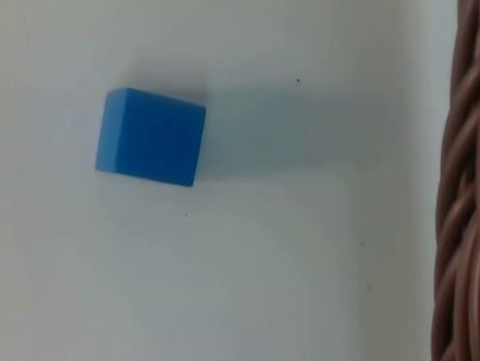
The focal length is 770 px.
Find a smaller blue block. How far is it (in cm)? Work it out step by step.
Location: (151, 137)
Endpoints: (101, 127), (201, 145)
Span in the image = sqrt((201 - 101)^2 + (145 - 127)^2) = 102 px
Physical span: about 3.7 cm
Distance from the camera = focal length * physical span / span in the image = 770 * 3.7 / 102 = 27.9 cm
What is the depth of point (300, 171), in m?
0.317
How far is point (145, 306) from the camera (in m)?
0.296
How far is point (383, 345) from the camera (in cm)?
33.8
